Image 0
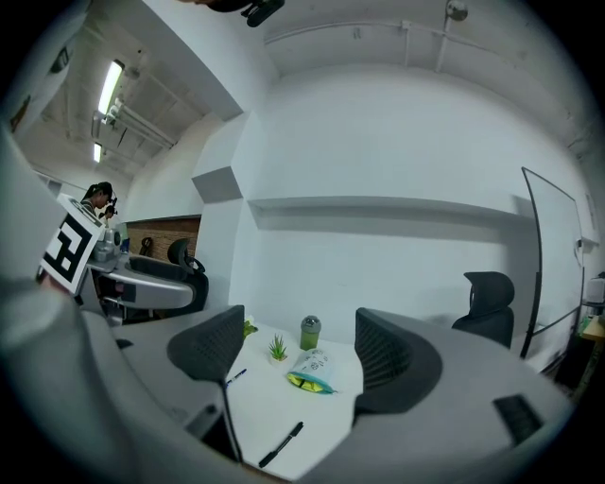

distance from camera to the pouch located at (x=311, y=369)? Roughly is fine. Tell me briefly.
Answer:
14 in.
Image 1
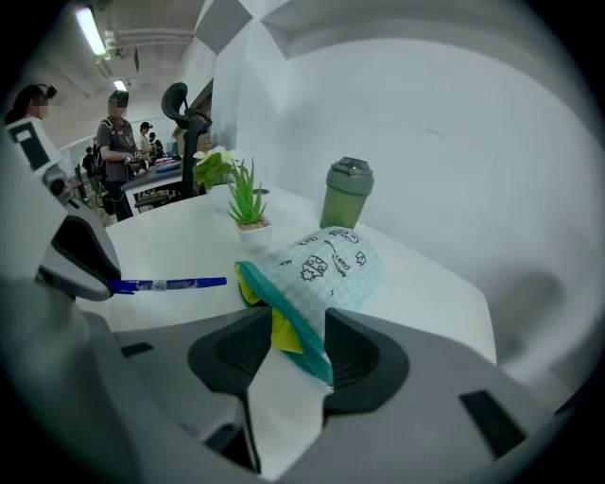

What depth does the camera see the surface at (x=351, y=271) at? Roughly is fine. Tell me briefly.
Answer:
I'd estimate 6 in.
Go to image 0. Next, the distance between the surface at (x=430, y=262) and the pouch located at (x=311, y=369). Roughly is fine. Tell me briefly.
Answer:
Around 30 in.
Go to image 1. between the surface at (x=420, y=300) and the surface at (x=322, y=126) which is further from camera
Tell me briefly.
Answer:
The surface at (x=322, y=126) sits farther back.
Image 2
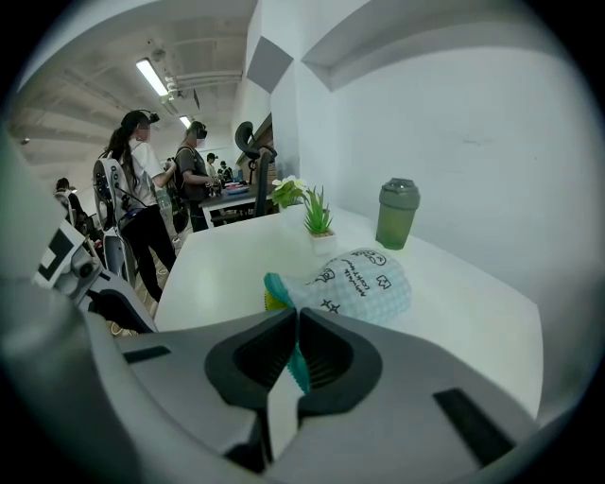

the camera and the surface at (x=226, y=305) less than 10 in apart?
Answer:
yes
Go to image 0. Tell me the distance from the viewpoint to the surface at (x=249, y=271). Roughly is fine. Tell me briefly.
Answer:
Around 35 in.
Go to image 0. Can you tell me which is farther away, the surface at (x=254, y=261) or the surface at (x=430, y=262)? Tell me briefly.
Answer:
It's the surface at (x=254, y=261).
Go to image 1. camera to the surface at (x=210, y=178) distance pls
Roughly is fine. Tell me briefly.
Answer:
Maybe 10 in.
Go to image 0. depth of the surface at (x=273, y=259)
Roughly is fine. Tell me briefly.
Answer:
About 35 in.
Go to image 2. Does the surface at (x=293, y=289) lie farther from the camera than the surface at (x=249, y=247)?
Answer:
no
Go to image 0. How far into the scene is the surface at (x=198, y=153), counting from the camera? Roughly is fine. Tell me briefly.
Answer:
It's about 51 in away.
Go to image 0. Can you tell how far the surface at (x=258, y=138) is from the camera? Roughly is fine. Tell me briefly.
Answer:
It's 34 in away.
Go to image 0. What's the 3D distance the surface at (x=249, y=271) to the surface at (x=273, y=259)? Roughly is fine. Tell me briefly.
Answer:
About 7 in apart.
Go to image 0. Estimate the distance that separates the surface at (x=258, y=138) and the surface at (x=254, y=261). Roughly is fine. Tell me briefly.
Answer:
Somewhere around 34 in.
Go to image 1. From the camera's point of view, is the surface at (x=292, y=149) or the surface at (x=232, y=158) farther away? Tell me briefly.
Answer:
The surface at (x=292, y=149) is further.
